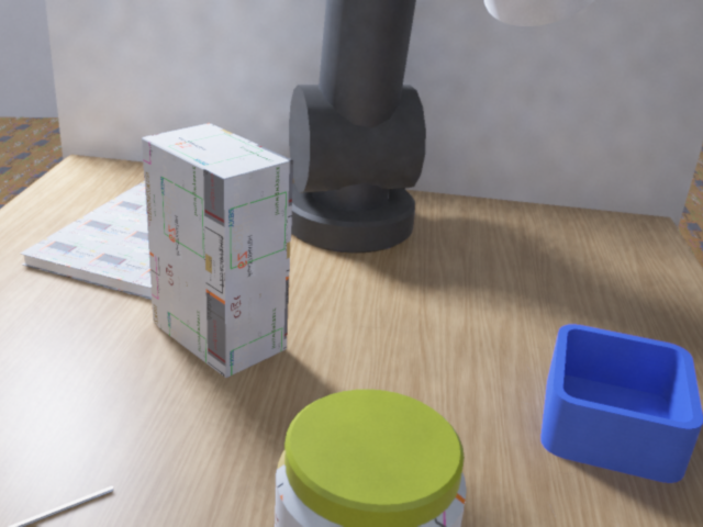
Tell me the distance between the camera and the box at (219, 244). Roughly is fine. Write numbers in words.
Fifty-four centimetres.

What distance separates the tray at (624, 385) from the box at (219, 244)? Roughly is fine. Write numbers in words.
Thirty-four centimetres.

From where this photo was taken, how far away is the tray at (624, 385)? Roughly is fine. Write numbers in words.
Sixty-one centimetres.

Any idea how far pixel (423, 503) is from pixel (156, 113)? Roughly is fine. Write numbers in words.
Seventy-five centimetres.

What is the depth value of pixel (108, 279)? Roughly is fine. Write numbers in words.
Seventy centimetres.

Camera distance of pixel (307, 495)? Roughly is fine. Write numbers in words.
Thirty-one centimetres.

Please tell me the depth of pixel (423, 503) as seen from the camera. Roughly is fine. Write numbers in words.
Thirty centimetres.

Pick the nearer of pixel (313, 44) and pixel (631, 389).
Pixel (631, 389).

